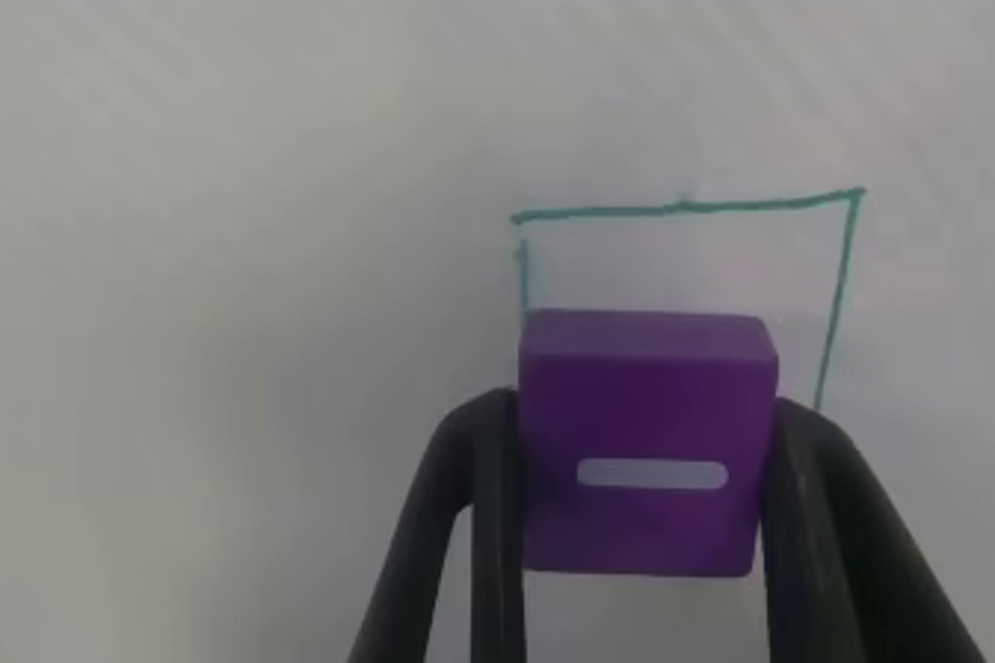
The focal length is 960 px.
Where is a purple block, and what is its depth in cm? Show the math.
Position in the image: (644, 386)
Endpoints: (641, 571), (650, 314)
Apparent span = sqrt((650 - 641)^2 + (571 - 314)^2) = 257 px
Actual span ≈ 3.1 cm
Depth = focal length * actual span / apparent span = 960 * 3.1 / 257 = 11.6 cm
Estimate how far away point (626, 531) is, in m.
0.117
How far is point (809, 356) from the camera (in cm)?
14.0
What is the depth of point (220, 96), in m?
0.122
